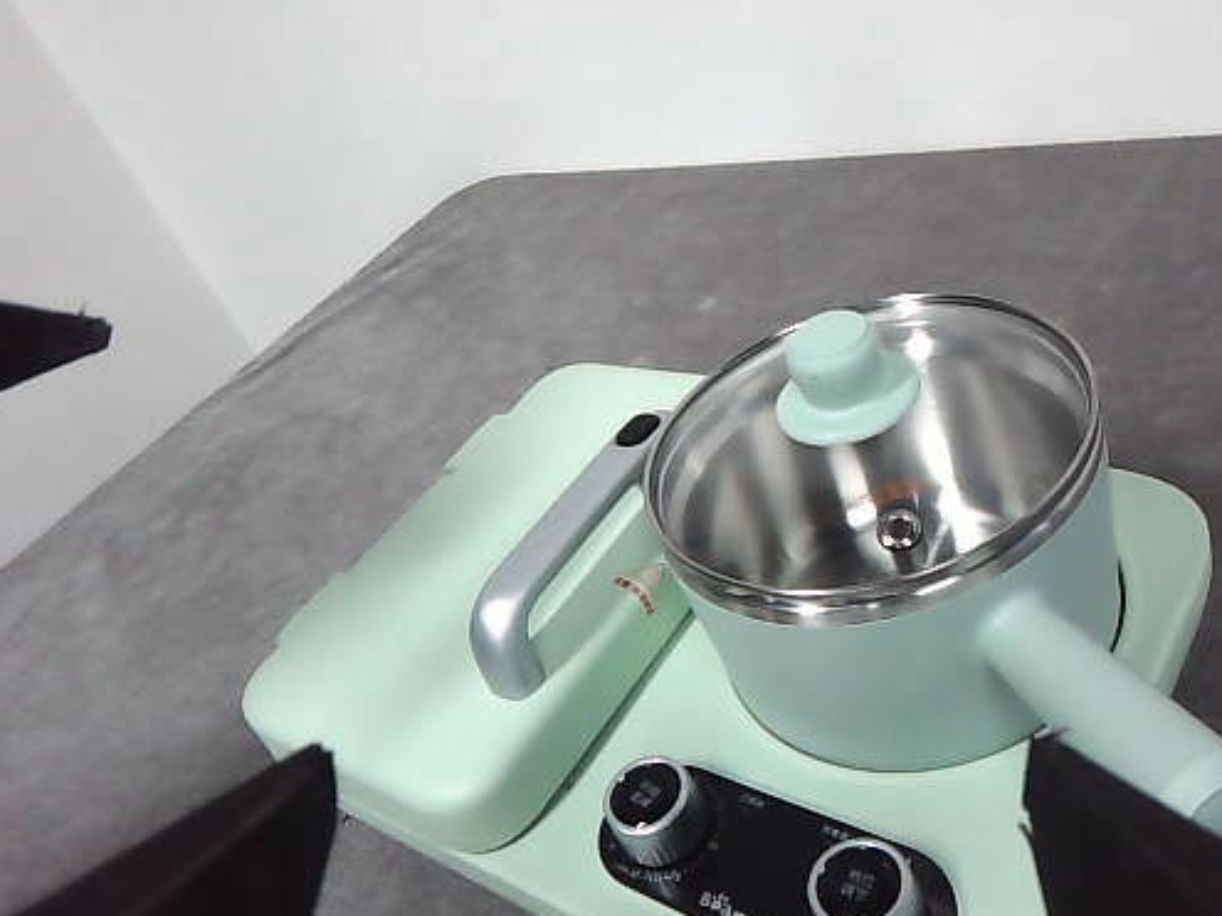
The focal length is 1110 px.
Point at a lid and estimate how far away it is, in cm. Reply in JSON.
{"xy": [902, 440], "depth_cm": 38.2}
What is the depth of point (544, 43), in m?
0.974
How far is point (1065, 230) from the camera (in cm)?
70.0
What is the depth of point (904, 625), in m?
0.337
